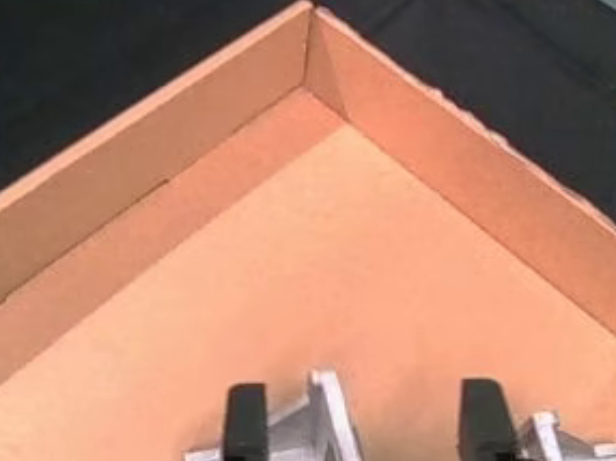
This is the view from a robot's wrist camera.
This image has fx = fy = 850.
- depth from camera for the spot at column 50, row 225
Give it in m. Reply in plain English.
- From where the picture was taken, the spot at column 50, row 225 is about 0.252 m away.
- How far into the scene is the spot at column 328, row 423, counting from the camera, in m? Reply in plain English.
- Looking through the camera, the spot at column 328, row 423 is about 0.210 m away.
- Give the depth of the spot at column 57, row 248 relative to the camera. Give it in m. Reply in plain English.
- The estimated depth of the spot at column 57, row 248 from the camera is 0.261 m.
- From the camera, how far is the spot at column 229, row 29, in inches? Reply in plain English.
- From the lens, the spot at column 229, row 29 is about 12.9 in away.
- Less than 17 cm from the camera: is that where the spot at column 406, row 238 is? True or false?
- false
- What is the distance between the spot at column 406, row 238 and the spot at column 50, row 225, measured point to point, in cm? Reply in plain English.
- The direct distance between the spot at column 406, row 238 and the spot at column 50, row 225 works out to 11.3 cm.
